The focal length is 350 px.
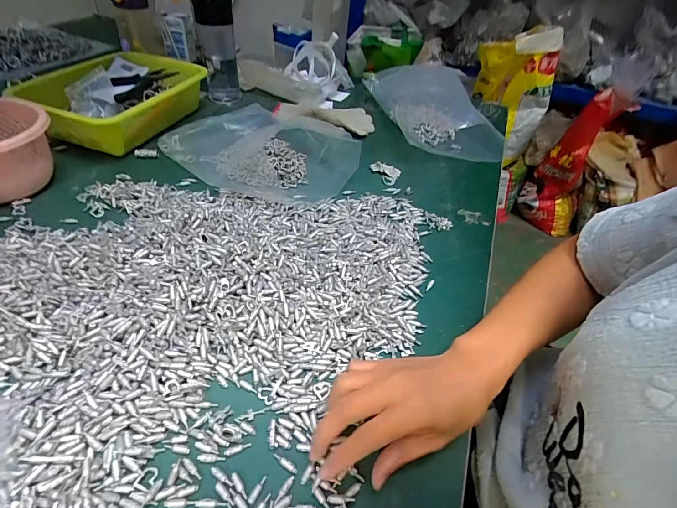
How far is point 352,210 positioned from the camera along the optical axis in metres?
0.49

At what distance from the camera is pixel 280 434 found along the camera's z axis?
0.28 meters

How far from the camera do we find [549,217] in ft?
5.83

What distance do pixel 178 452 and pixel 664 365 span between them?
1.040 ft

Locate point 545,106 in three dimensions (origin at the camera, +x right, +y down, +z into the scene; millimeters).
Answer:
(883, -631, 1501)

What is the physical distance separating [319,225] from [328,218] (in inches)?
0.82

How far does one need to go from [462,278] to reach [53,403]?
404mm

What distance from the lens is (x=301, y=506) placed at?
0.802 ft

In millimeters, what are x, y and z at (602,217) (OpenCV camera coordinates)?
(251, -35, 335)

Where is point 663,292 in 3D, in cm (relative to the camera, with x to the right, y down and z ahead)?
(19.2, 2.3, 20.8)

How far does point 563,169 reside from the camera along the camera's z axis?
154.6 cm

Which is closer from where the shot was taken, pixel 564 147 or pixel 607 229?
pixel 607 229

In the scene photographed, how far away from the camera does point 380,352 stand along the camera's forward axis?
337 millimetres

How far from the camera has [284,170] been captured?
544 mm

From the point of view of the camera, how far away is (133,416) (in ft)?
0.90

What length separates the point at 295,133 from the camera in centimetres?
62.3

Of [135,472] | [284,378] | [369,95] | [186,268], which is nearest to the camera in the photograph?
[135,472]

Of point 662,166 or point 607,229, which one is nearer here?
point 607,229

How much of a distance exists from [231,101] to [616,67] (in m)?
1.72

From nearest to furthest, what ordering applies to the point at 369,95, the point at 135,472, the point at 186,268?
the point at 135,472 < the point at 186,268 < the point at 369,95

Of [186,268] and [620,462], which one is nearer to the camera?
[620,462]

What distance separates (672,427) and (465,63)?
6.264 feet

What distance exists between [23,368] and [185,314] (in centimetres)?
13.3
